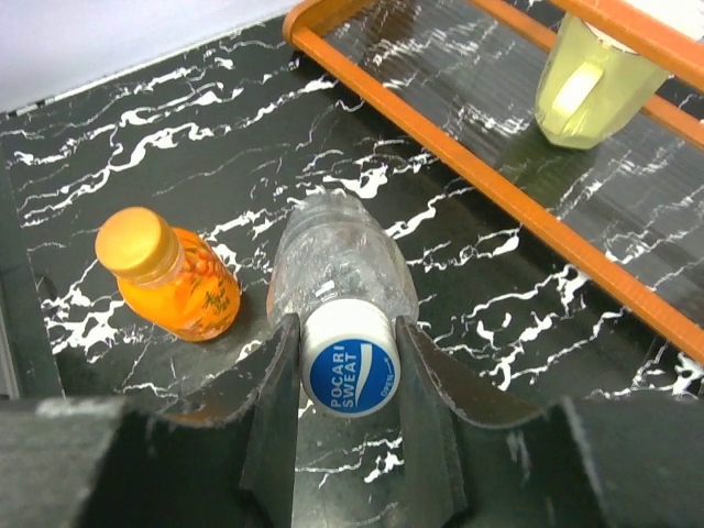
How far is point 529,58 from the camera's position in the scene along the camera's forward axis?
0.433 metres

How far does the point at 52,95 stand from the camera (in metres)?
0.443

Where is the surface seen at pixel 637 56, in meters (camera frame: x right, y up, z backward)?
(0.174, 0.131, -0.264)

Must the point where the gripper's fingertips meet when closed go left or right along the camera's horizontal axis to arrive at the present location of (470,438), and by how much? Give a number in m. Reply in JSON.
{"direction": "right", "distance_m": 0.017}

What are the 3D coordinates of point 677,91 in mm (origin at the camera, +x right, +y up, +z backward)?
(314, 173, -417)

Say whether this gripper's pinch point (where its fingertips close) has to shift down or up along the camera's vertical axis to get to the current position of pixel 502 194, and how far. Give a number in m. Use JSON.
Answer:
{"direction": "up", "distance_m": 0.080}

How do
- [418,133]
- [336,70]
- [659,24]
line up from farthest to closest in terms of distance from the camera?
[336,70] → [418,133] → [659,24]

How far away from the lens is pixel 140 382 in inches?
12.74

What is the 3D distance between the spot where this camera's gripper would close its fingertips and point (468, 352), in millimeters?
202

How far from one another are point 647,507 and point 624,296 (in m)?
0.339

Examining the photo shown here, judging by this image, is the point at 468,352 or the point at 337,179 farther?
the point at 337,179

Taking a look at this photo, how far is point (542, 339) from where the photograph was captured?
1.078 ft

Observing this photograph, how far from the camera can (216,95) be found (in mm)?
427

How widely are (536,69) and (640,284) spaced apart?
239 millimetres

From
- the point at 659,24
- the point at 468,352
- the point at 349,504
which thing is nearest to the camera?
the point at 659,24

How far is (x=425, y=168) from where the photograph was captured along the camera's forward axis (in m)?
0.389

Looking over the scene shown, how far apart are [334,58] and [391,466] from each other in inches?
14.19

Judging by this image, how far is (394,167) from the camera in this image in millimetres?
390

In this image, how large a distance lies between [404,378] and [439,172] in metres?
0.289

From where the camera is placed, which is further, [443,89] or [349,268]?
[443,89]

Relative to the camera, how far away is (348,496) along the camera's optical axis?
0.955ft

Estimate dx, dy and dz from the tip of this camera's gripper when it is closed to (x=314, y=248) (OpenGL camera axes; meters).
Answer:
(-0.015, 0.027, -0.019)

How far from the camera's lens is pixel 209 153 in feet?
1.315

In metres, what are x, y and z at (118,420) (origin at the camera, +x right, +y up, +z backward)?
(-0.022, -0.014, -0.039)

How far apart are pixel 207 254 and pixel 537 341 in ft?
0.817

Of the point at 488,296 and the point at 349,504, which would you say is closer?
the point at 349,504

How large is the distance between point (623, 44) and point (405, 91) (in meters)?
0.213
